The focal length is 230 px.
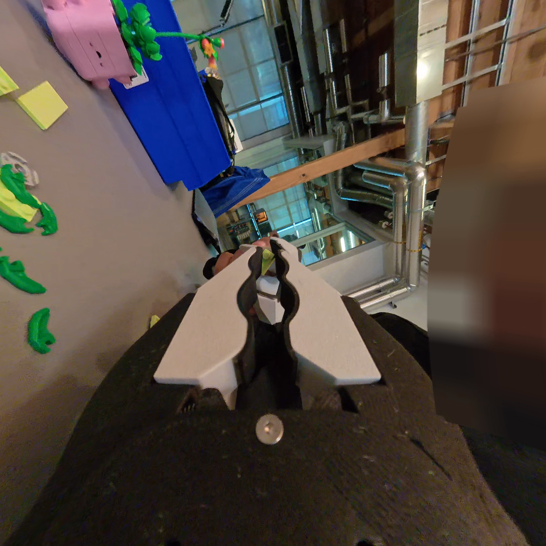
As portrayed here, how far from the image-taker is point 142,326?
0.166 metres

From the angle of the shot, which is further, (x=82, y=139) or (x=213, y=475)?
(x=82, y=139)

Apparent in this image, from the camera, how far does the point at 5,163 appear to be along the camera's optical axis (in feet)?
0.346

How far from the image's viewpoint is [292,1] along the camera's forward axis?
387.4 centimetres

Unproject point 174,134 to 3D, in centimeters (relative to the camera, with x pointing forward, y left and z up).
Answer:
(30.5, 13.1, 18.4)

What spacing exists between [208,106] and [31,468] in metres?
0.348

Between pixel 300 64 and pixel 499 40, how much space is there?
3406 millimetres

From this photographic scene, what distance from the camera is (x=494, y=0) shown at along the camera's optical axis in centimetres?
200.8

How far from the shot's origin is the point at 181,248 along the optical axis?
30.5cm

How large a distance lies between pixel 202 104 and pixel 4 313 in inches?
11.95

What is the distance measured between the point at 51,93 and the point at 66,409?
20.3 centimetres

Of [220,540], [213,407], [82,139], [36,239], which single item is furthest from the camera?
[82,139]

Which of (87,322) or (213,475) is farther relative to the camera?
(87,322)

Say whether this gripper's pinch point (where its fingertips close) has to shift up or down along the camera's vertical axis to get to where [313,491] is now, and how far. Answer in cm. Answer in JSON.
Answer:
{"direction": "down", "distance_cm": 5.4}

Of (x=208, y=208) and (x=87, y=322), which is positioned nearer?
(x=87, y=322)

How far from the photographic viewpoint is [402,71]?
2.177 m

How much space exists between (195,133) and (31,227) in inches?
10.02

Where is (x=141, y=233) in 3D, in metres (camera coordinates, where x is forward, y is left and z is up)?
(0.214, 0.123, 0.037)

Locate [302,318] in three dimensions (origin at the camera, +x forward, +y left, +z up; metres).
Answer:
(0.084, -0.011, -0.017)

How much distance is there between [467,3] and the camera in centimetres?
218.4

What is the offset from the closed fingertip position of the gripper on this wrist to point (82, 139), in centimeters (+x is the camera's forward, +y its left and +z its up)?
(2.6, 14.9, 9.0)

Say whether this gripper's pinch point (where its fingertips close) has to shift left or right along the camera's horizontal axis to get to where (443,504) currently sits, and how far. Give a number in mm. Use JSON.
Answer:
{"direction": "right", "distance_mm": 30}

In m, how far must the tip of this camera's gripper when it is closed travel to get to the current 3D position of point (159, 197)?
0.223

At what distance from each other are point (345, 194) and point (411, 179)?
1643 millimetres

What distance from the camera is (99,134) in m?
0.206

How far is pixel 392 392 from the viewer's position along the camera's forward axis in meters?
0.061

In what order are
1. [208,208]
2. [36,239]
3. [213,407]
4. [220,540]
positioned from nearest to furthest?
[220,540], [213,407], [36,239], [208,208]
